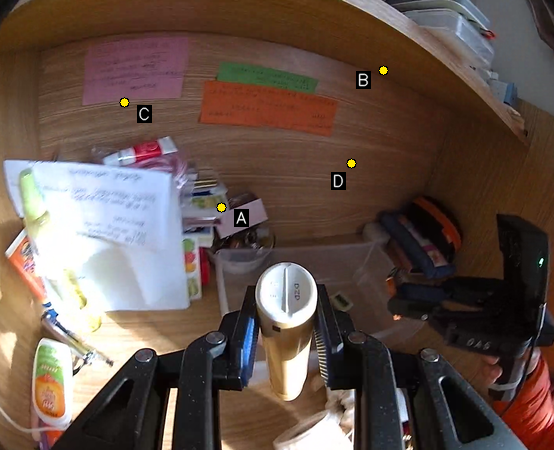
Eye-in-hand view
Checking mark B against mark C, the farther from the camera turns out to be mark B.
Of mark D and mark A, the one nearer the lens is mark A.
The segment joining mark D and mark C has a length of 14.4 inches.
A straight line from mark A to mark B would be 11.4 inches long.
